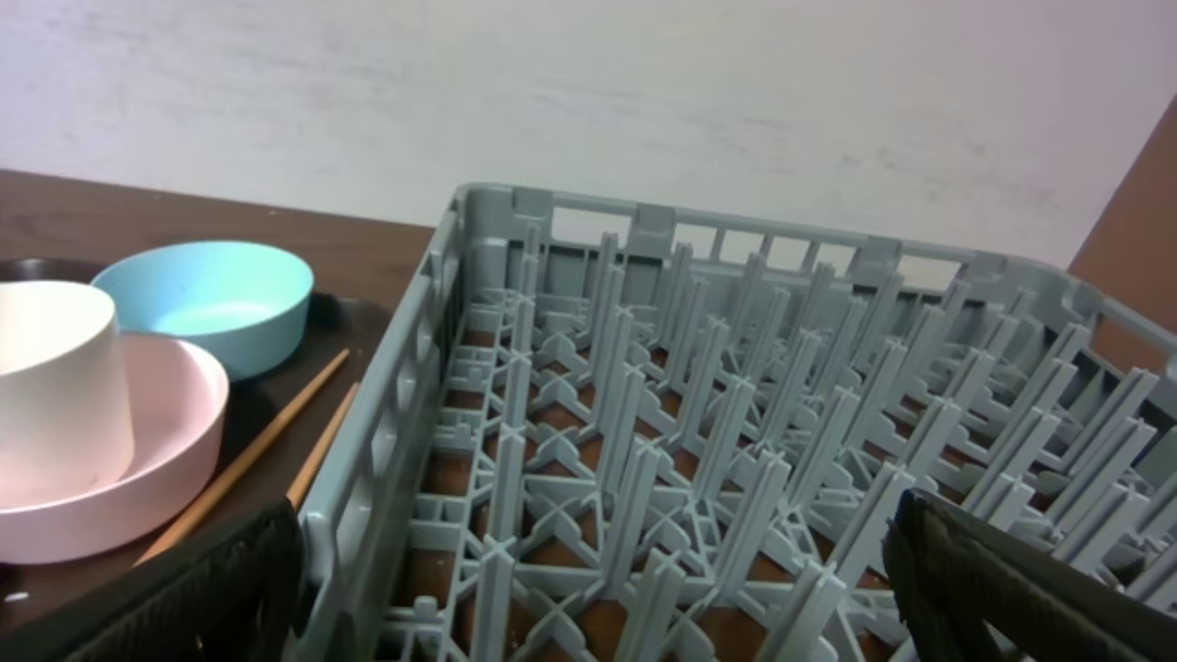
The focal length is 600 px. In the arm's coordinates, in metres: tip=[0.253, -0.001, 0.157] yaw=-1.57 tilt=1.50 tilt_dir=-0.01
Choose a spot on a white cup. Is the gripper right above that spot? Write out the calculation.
White cup: pixel (67, 440)
Where the gripper would land: below the picture
Offset right in the picture: about -0.196 m
Offset up in the picture: about 0.118 m
Picture right, in the arm's axes = (cos(yaw), sin(yaw)) = (cos(-1.57), sin(-1.57)) = (0.001, -1.000)
Picture up, in the arm's axes = (-sin(yaw), cos(yaw)) = (1.000, 0.001)
Move = offset right * picture right + offset up * picture up = -0.196 * (0.001, -1.000) + 0.118 * (1.000, 0.001) = (0.118, 0.196) m
Target = tip + move = (0.253, -0.001) + (0.118, 0.196) = (0.371, 0.195) m
Distance to move = sqrt(0.118^2 + 0.196^2) = 0.229 m
Lined up (within 0.02 m)? 0.229 >= 0.02, so no
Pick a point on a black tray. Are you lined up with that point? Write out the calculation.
Black tray: pixel (344, 320)
Where the gripper would land: below the picture
Offset right in the picture: about -0.156 m
Offset up in the picture: about 0.309 m
Picture right, in the arm's axes = (cos(yaw), sin(yaw)) = (cos(-1.57), sin(-1.57)) = (0.001, -1.000)
Picture up, in the arm's axes = (-sin(yaw), cos(yaw)) = (1.000, 0.001)
Move = offset right * picture right + offset up * picture up = -0.156 * (0.001, -1.000) + 0.309 * (1.000, 0.001) = (0.309, 0.156) m
Target = tip + move = (0.253, -0.001) + (0.309, 0.156) = (0.562, 0.155) m
Distance to move = sqrt(0.309^2 + 0.156^2) = 0.346 m
Lined up (within 0.02 m)? 0.346 >= 0.02, so no
